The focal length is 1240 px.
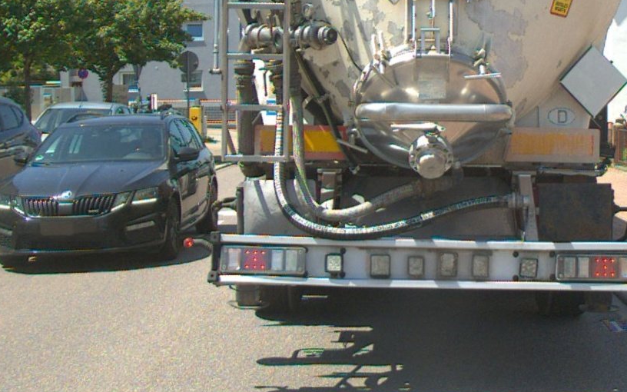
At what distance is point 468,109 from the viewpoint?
6179 millimetres

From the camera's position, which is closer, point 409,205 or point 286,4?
point 286,4

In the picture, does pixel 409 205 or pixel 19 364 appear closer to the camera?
pixel 409 205

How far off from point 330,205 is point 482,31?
127 cm

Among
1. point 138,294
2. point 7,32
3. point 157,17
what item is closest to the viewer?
point 138,294

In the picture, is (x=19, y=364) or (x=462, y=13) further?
(x=19, y=364)

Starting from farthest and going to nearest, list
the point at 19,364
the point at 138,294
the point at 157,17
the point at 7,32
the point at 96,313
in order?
1. the point at 157,17
2. the point at 7,32
3. the point at 138,294
4. the point at 96,313
5. the point at 19,364

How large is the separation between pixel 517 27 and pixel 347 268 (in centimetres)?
153

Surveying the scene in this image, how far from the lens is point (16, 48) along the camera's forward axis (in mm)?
27898

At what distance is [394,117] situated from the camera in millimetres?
6263

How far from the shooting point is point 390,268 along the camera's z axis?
6569 millimetres

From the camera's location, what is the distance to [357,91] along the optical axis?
22.4 ft

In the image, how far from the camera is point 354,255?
6553 mm

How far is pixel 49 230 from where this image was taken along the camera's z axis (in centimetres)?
1269

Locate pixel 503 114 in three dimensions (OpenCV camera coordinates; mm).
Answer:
(956, -392, 6195)

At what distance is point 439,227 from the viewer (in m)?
6.90

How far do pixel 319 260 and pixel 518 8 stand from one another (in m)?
1.65

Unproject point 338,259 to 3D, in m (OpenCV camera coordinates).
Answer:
(0.13, 0.32, 6.53)

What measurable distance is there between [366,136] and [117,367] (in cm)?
199

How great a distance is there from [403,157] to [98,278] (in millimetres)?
5254

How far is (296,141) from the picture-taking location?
22.7 ft

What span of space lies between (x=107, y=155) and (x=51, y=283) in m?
3.73

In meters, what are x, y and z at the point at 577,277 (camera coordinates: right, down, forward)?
(1.38, 0.41, 6.45)
